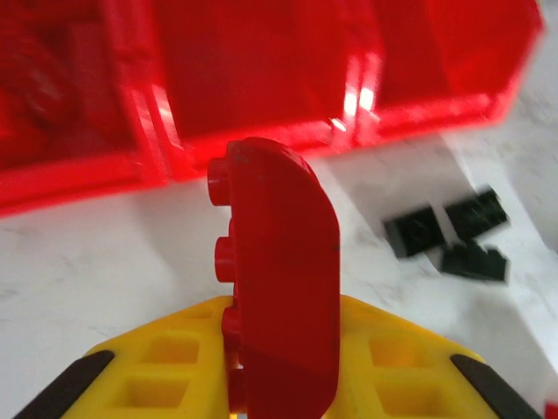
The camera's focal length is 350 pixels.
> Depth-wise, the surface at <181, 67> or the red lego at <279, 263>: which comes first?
red lego at <279, 263>
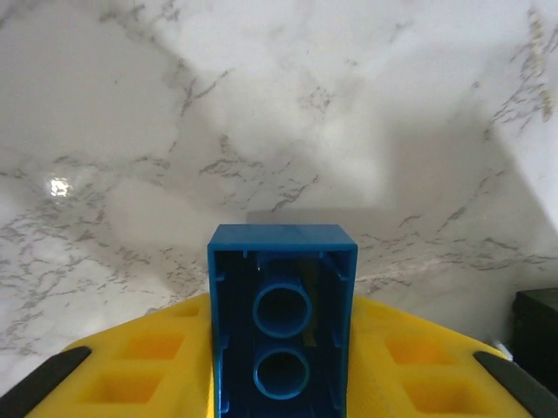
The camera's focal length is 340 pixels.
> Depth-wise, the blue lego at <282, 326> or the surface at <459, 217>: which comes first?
blue lego at <282, 326>
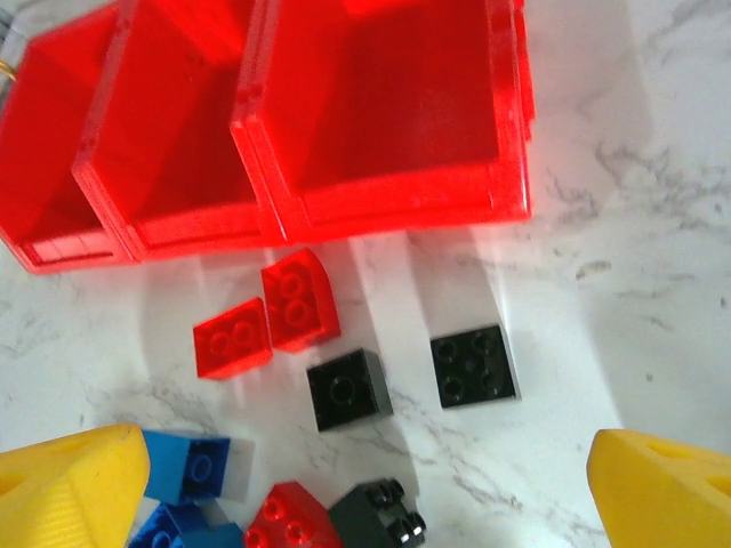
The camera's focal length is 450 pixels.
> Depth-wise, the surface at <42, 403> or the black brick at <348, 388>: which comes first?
black brick at <348, 388>
